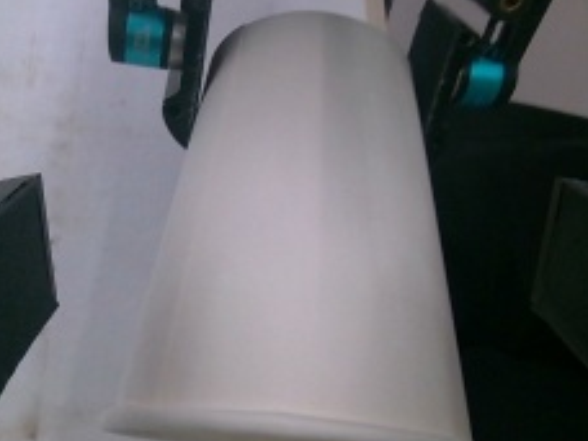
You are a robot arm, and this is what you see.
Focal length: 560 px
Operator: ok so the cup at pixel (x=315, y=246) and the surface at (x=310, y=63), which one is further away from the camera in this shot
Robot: The surface at (x=310, y=63).
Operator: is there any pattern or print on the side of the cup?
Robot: no, it looks plain
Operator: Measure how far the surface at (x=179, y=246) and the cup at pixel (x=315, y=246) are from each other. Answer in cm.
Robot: Approximately 2.6 centimetres.
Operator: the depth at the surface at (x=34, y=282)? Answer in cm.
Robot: Approximately 9.2 centimetres.
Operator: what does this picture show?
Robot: a close-up of a plain whitish cup turned upside down, with dark gripper parts at the edges and black and teal robot hardware behind it.
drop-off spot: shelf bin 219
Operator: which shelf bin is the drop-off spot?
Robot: bin 219
